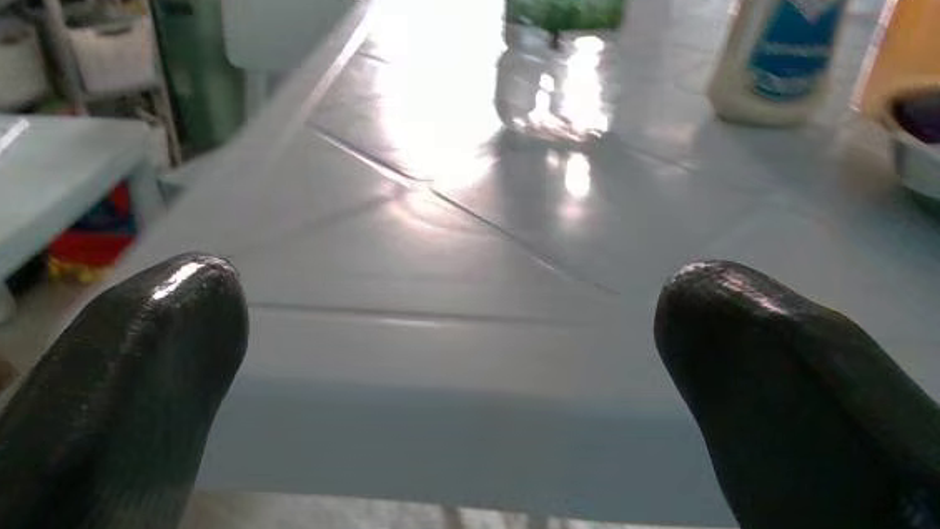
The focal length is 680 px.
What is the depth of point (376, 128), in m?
0.357
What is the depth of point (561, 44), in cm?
31.4
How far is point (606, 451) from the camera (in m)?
0.172
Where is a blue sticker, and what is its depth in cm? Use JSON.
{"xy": [794, 50], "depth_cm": 34.5}
